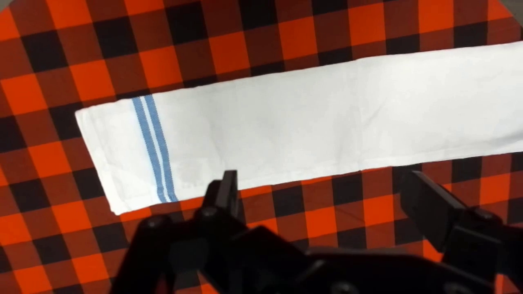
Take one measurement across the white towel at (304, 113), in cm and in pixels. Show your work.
Real size ≈ 13.5 cm
Edge pixels: (298, 70), (315, 177)
Size in pixels = √((315 − 298)² + (177 − 70)²) = 108 px
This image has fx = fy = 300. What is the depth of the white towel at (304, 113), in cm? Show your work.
Depth = focal length × real size / size in pixels = 300 × 13.5 / 108 = 37.5 cm
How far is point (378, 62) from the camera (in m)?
0.353
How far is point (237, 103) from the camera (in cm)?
35.8
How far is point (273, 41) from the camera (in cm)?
34.3
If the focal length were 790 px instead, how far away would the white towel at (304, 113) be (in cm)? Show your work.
Depth = focal length × real size / size in pixels = 790 × 13.5 / 108 = 98.8 cm
